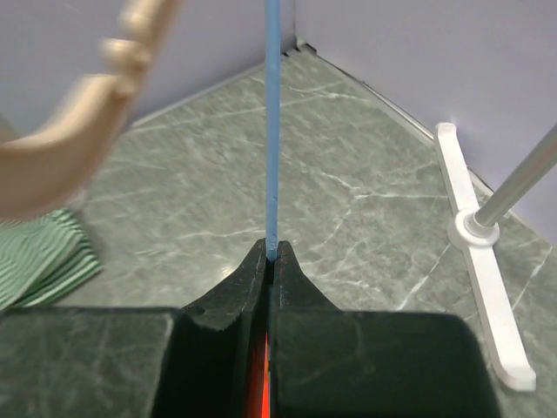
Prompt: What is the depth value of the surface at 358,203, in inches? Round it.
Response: 19

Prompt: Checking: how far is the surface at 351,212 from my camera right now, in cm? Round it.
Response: 48

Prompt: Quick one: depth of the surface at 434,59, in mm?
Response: 499

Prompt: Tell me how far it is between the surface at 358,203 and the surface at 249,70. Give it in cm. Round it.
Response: 36

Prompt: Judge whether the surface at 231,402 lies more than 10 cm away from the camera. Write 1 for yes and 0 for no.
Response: 0

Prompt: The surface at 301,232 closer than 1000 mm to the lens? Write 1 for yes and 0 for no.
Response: 1

